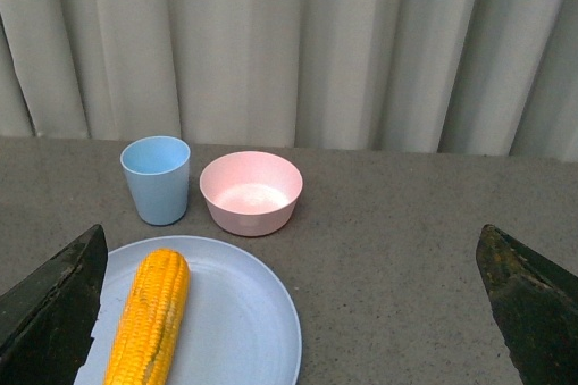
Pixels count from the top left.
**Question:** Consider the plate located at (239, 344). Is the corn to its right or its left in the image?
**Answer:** left

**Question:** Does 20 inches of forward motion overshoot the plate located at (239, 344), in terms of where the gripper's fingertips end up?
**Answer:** yes

